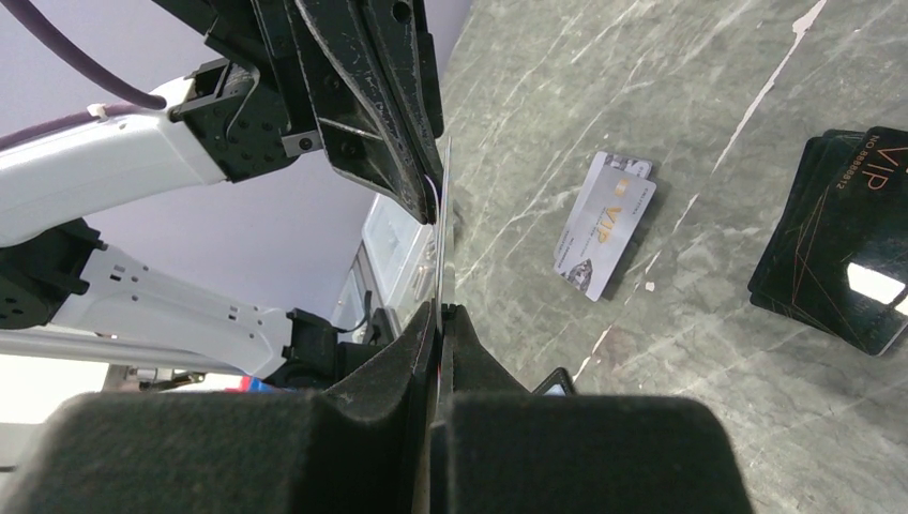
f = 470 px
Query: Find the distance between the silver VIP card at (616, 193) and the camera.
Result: I'd say 12.5 inches.
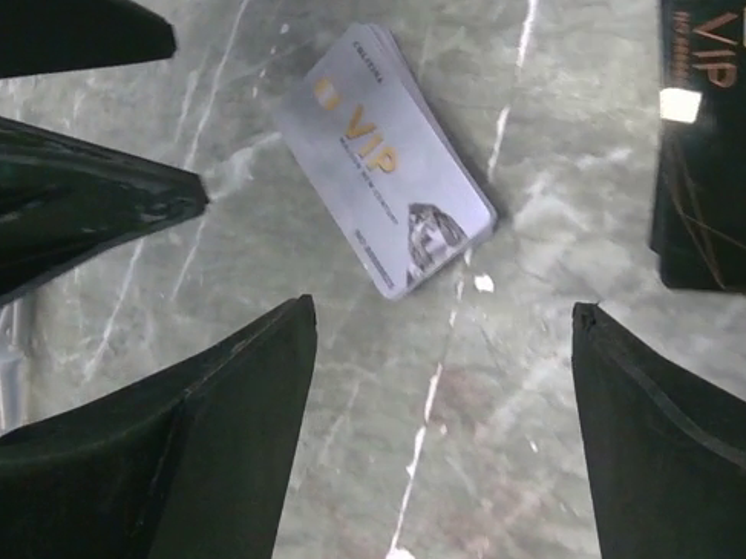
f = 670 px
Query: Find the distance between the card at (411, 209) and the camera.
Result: I'd say 9.2 inches.
